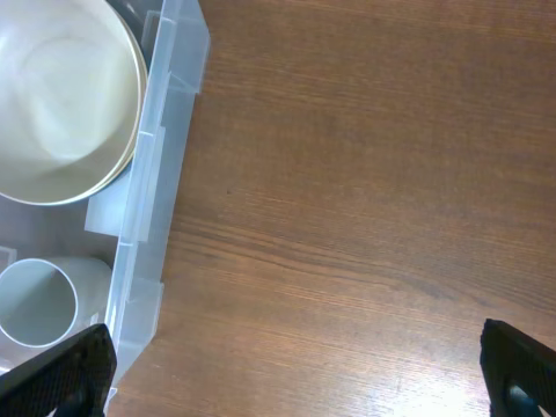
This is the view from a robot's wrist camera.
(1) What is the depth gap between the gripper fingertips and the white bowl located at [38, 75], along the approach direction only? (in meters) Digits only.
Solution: 0.327
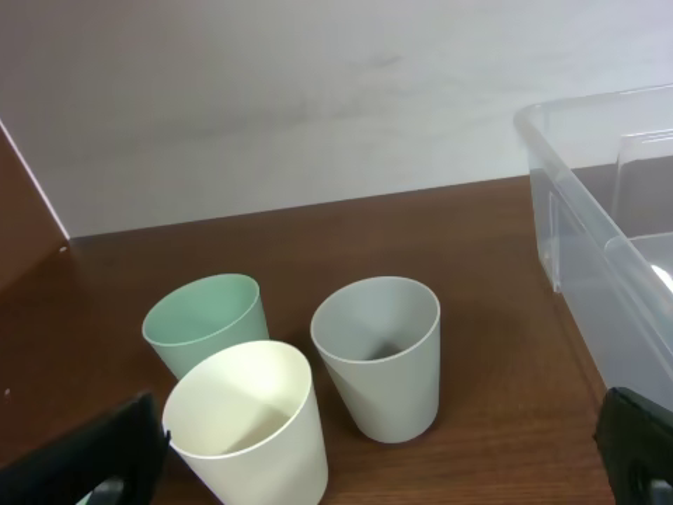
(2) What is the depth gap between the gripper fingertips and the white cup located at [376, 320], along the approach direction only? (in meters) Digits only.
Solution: 0.188
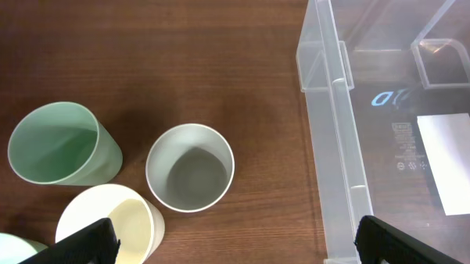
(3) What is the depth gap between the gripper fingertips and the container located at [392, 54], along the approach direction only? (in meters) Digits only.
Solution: 0.307
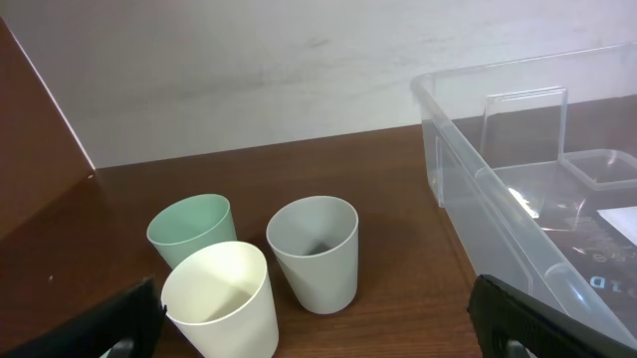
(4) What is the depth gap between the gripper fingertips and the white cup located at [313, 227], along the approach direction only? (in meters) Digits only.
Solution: 0.188
